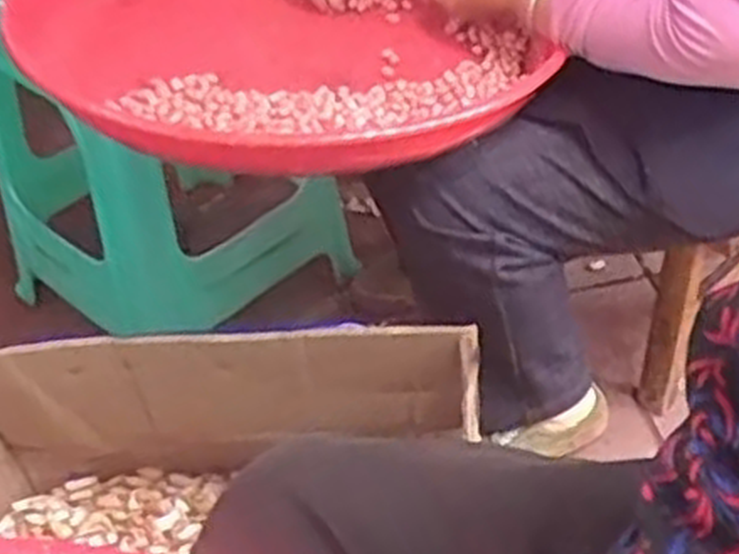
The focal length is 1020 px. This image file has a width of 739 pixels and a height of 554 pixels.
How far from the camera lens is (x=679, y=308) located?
113.4 cm

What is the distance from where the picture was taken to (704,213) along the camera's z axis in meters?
0.905

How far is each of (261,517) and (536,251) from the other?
493 mm

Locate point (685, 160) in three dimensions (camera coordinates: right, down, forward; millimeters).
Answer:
(286, -105, 895)

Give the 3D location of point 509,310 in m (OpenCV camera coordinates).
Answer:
(0.133, 0.032, 0.956)

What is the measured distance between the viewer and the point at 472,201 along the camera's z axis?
0.903 metres

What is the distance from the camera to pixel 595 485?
1.555ft

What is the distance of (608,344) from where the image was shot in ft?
4.227

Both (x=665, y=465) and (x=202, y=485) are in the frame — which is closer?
(x=665, y=465)

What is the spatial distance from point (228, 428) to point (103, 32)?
1.356 feet

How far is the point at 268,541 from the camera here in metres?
0.494

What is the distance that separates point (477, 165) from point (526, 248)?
0.292 ft

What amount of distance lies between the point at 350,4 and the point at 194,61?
0.189 meters

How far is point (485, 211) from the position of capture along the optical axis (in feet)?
2.965

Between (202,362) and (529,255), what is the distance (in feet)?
1.000

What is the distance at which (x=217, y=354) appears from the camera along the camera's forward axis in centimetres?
83.9

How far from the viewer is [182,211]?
1.537 m

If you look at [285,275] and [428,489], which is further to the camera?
[285,275]

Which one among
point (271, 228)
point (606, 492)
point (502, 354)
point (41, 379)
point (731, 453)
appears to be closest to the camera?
point (731, 453)

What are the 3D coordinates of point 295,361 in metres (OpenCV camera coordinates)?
(-0.059, 0.068, 0.836)

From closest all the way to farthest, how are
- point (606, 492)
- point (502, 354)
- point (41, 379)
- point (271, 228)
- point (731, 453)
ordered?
point (731, 453), point (606, 492), point (41, 379), point (502, 354), point (271, 228)

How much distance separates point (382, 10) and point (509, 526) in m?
0.728

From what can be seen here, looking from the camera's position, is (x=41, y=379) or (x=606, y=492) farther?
(x=41, y=379)
